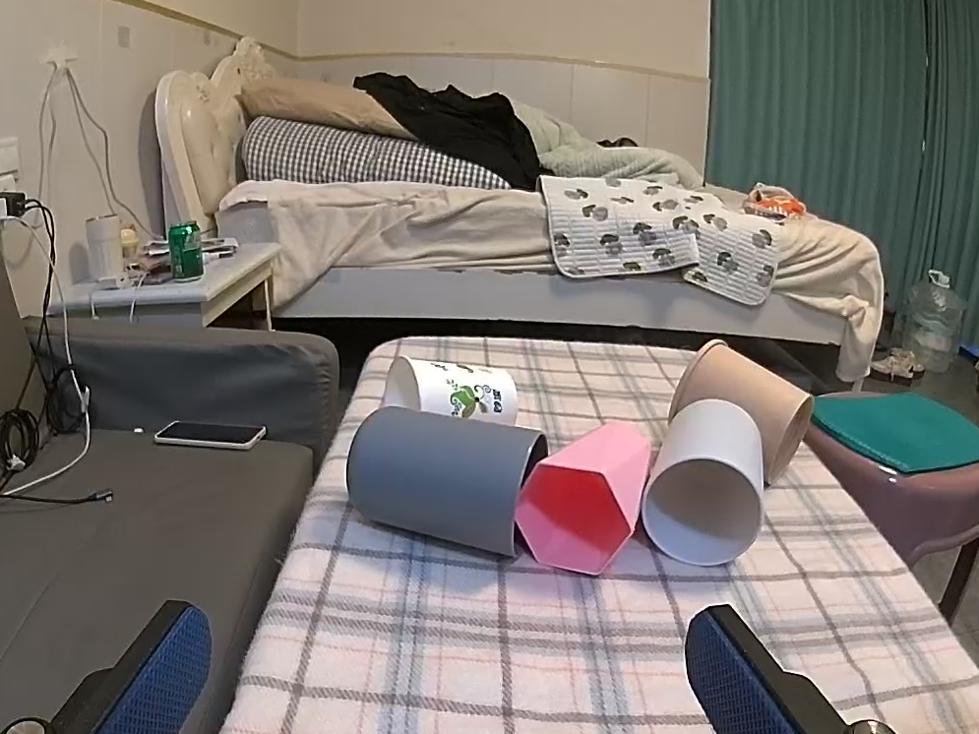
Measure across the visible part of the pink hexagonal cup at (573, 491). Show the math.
Real size: about 6.2 cm
Edges: (526, 481), (640, 506)
Size in the image = sqrt((640 - 526)^2 + (506 - 481)^2) = 117 px
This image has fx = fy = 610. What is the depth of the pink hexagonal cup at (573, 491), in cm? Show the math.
Distance = focal length * real size / size in the image = 610 * 6.2 / 117 = 32.3 cm
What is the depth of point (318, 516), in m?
0.36
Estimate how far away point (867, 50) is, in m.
2.27
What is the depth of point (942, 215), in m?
2.53
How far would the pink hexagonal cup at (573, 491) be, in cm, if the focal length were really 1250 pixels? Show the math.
Distance = focal length * real size / size in the image = 1250 * 6.2 / 117 = 66.2 cm
